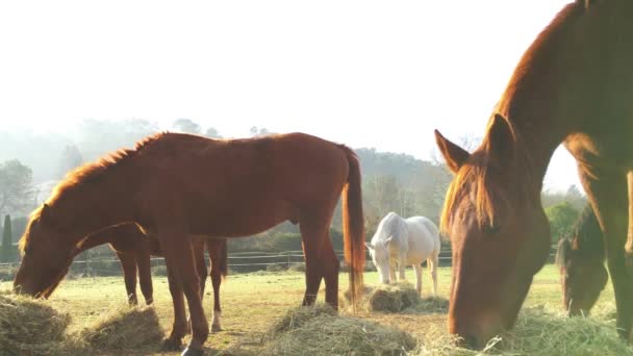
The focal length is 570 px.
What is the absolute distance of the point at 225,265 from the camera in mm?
8719

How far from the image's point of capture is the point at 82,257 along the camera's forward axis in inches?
1118

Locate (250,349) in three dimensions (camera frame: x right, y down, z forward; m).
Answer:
(-0.62, 1.60, 5.34)

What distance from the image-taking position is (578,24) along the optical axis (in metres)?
3.96

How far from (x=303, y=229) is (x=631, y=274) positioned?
9.86ft

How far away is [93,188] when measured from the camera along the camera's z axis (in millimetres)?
6027

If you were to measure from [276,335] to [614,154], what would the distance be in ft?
10.5

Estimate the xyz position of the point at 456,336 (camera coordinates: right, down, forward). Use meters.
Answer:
(0.73, 0.82, 2.96)

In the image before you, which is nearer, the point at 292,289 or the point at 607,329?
the point at 607,329

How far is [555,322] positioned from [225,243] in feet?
18.5

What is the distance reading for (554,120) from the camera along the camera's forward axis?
3566mm

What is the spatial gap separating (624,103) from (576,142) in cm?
41

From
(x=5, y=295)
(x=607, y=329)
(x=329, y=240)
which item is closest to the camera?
(x=607, y=329)

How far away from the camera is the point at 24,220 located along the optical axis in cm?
5000

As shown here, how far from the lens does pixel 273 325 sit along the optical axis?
543cm

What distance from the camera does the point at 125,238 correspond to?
7562 mm

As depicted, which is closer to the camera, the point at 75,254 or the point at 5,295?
the point at 5,295

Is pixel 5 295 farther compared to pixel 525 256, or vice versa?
pixel 5 295

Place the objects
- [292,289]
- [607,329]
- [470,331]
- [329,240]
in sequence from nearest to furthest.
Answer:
1. [470,331]
2. [607,329]
3. [329,240]
4. [292,289]

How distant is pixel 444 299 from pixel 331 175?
17.1ft

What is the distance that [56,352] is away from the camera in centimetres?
532

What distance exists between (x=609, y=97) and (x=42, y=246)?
5.59 meters

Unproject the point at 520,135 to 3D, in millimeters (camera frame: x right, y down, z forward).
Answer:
(1154, -239, 3244)
